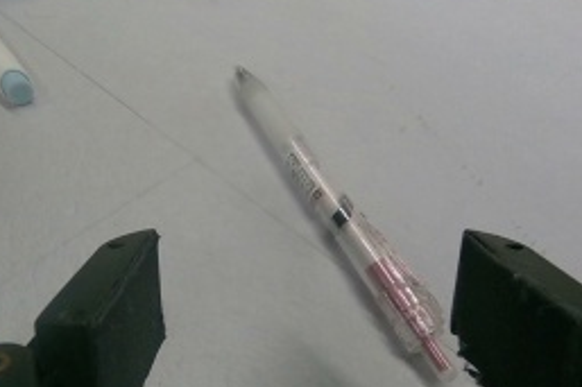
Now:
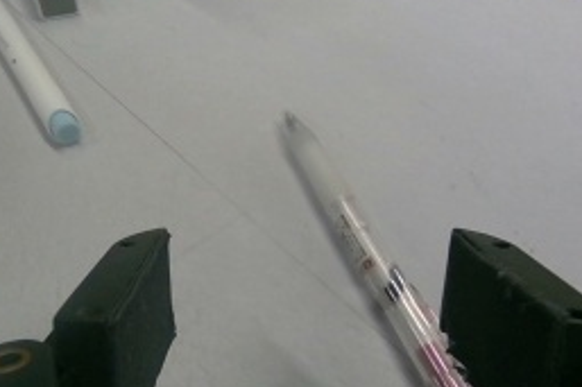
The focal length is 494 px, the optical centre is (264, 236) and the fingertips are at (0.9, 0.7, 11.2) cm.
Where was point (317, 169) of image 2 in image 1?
[268, 116]
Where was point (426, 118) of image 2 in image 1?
[375, 71]
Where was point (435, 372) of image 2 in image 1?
[385, 286]
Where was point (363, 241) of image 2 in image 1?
[312, 174]
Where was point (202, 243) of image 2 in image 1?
[156, 186]
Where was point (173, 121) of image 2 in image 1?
[126, 80]
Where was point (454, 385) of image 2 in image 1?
[401, 296]
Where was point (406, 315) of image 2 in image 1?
[355, 238]
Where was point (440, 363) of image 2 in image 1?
[388, 276]
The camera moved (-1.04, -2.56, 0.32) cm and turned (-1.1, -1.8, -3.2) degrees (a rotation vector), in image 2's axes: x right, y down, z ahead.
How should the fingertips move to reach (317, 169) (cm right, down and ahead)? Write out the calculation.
Same point in image 1: (268, 116)
Lens distortion: small
Corrected for the turn = (268, 116) rotated by (1.1, 1.8, 3.2) degrees = (291, 107)
Shift in y = 107 - 169 = -62 px
Pixels from centre = 107 - 236 = -129 px
Depth = (focal length * move down - pixels from centre * move ahead) / shift = (494 * (-2.56) - (-129) * 0.32) / (-62) = (-1264.64 - (-41.28)) / (-62) = -1223.36 / (-62) = 19.7 cm
Right of the camera = (x - centre x) * depth / focal length = (317 - 264) * 19.7 / 494 = 2.1 cm
Down from the camera = (y - centre y) * depth / focal length = (169 - 236) * 19.7 / 494 = -2.7 cm
From the fingertips = (right, down, depth) - fingertips = (2.1, -2.7, 19.7) - (0.9, 0.7, 11.2) = (1.2, -3.4, 8.5) cm
Between the fingers? no
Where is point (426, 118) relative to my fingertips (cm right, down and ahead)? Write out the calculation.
Same point in image 1: (375, 71)
Lens distortion: small
Corrected for the turn = (375, 71) rotated by (1.1, 1.8, 3.2) degrees = (402, 66)
Shift in y = 66 - 118 = -52 px
Pixels from centre = 66 - 236 = -170 px
Depth = (focal length * move down - pixels from centre * move ahead) / shift = (494 * (-2.56) - (-170) * 0.32) / (-52) = (-1264.64 - (-54.4)) / (-52) = -1210.24 / (-52) = 23.3 cm
Right of the camera = (x - centre x) * depth / focal length = (426 - 264) * 23.3 / 494 = 7.6 cm
Down from the camera = (y - centre y) * depth / focal length = (118 - 236) * 23.3 / 494 = -5.6 cm
From the fingertips = (right, down, depth) - fingertips = (7.6, -5.6, 23.3) - (0.9, 0.7, 11.2) = (6.7, -6.3, 12.1) cm
Between the fingers? no
